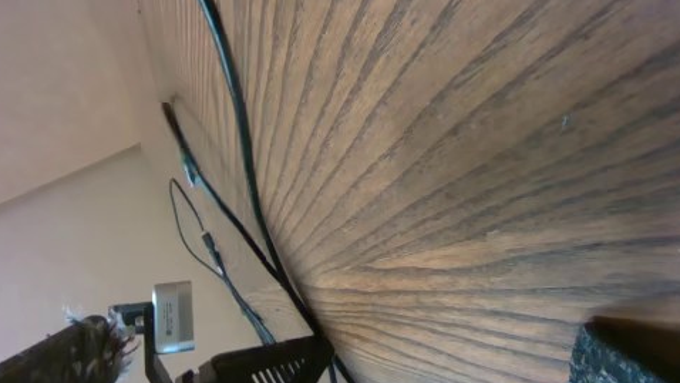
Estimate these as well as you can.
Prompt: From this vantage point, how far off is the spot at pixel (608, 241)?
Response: 3.1 in

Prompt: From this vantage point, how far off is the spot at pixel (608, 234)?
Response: 3.1 in

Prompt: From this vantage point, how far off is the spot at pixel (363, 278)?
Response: 7.7 in

